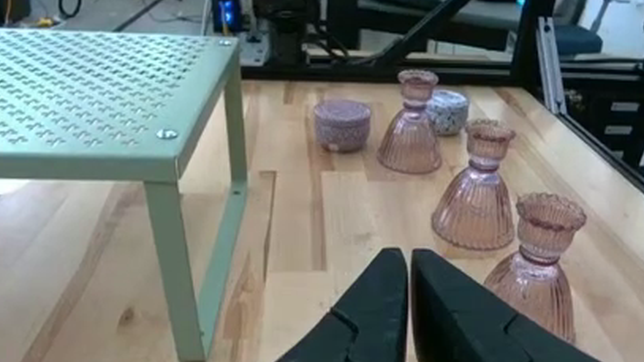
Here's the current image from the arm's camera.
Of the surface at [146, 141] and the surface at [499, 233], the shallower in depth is the surface at [146, 141].
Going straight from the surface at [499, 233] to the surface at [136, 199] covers 0.307 m.
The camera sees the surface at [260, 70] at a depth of 0.748 m.
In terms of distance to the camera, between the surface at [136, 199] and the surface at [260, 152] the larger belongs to the surface at [260, 152].
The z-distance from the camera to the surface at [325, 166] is 0.522 m.
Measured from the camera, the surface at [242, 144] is 0.449 m away.
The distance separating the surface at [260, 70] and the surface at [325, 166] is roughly 0.284 m.
